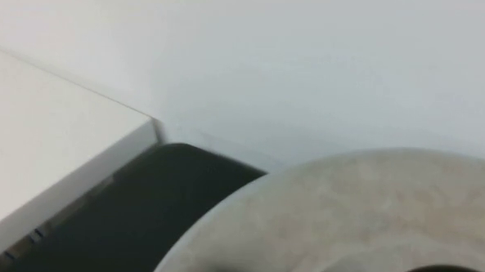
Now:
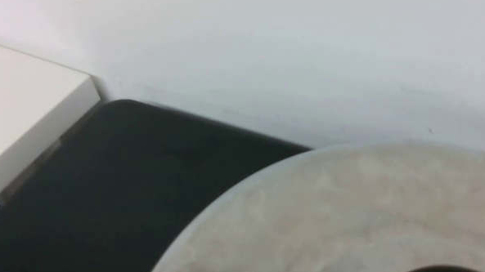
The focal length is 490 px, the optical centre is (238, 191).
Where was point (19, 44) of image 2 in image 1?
[88, 81]
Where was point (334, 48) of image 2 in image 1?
[404, 113]
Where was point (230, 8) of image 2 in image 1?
[300, 64]
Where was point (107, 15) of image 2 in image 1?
[177, 62]
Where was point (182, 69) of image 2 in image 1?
[243, 119]
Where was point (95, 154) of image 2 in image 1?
[145, 193]
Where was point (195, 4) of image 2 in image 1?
[266, 57]
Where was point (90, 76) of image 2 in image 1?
[152, 119]
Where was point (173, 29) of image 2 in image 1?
[240, 80]
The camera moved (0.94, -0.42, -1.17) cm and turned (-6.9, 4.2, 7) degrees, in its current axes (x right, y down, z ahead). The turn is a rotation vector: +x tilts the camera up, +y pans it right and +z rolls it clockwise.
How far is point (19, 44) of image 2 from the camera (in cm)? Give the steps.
Match in image 1: (88, 81)
Lens distortion: small
Without the rotation = (88, 81) rotated by (6.9, -4.2, -7) degrees = (25, 36)
Shift in y = 36 − 44 = -8 px, too small to triangulate
Estimated depth ≈ 45.0 cm
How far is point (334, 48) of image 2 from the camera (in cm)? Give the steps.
Match in image 1: (404, 113)
Lens distortion: small
Without the rotation = (404, 113) rotated by (6.9, -4.2, -7) degrees = (355, 36)
Shift in x = 355 − 334 = 21 px
Pixels from centre = 355 − 238 = 117 px
Depth = (focal length × move right − pixels from centre × move ahead) ÷ shift = (490 × 0.94 − 117 × (-1.17)) ÷ 21 = (460.6 − (-136.89)) ÷ 21 = 597.49 ÷ 21 = 28.5 cm
